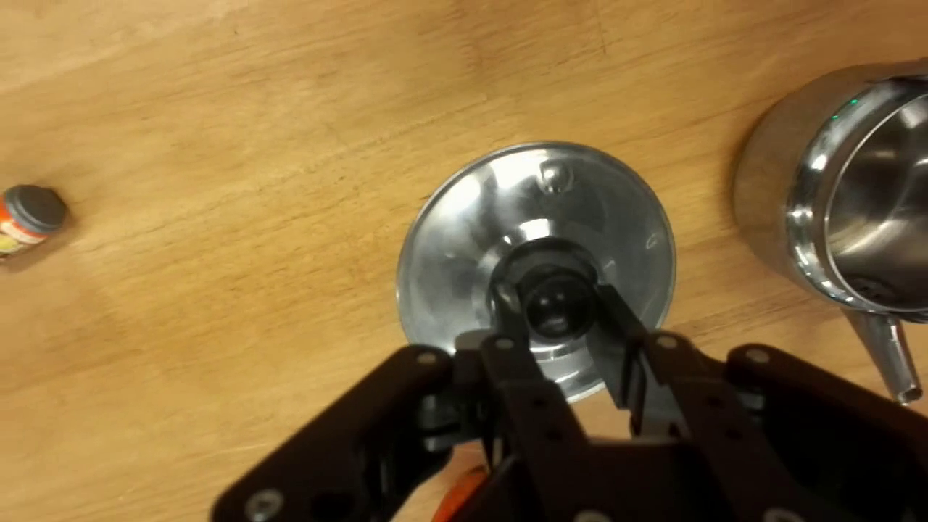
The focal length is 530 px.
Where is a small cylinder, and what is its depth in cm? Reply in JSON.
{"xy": [32, 211], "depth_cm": 27.6}
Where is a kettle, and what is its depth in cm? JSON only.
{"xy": [784, 189], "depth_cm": 24.0}
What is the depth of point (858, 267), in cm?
28.8
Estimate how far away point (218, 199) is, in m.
0.291
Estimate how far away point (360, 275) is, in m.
0.307
